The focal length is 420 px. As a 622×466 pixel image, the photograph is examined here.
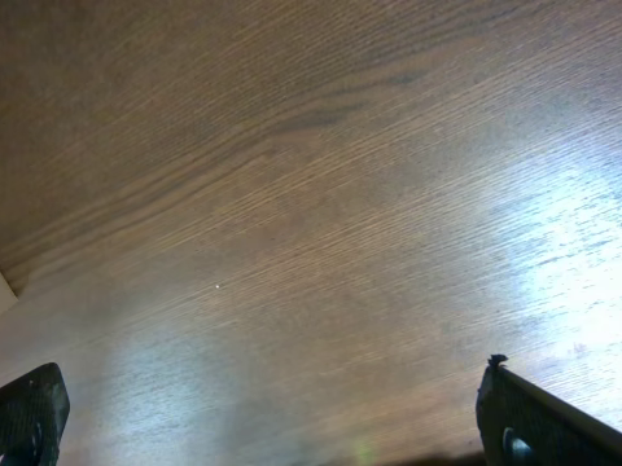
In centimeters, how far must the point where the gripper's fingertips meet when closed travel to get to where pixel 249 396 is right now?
29.2

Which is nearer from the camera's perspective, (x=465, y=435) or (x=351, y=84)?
(x=351, y=84)

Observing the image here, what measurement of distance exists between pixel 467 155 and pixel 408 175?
37 mm

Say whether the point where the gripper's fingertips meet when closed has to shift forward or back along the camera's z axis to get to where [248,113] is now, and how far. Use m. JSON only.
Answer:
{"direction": "forward", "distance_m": 0.171}

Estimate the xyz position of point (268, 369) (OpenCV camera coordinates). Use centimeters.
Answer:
(-3.6, 11.4, 34.8)

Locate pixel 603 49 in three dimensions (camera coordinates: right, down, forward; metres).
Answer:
(0.162, -0.102, 0.247)

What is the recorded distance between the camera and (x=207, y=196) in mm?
289

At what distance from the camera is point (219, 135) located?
10.70 inches

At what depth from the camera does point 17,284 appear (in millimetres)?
326

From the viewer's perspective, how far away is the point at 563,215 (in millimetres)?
287

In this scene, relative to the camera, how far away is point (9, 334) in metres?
0.348

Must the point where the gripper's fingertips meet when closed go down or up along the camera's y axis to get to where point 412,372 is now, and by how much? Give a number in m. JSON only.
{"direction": "down", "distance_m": 0.076}

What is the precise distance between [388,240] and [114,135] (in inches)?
7.89

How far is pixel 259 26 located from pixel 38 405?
230mm

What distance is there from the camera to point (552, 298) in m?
0.311

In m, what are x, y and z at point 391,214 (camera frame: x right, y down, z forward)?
(0.054, -0.013, 0.290)

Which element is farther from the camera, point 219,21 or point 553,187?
point 553,187

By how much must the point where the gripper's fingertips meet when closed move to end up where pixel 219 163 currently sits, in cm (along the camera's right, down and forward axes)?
(-5.3, -8.1, 18.5)

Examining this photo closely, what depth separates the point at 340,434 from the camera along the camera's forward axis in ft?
1.226

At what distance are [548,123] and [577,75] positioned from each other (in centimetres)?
2.9

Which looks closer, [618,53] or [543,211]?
[618,53]

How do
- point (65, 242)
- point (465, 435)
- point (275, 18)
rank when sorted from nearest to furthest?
point (275, 18) → point (65, 242) → point (465, 435)

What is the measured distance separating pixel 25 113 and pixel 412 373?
345 mm

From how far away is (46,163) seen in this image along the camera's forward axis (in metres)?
0.283

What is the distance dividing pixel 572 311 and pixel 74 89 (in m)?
0.376

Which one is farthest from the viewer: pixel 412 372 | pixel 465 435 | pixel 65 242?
pixel 465 435

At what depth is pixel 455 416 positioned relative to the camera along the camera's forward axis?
35.9 centimetres
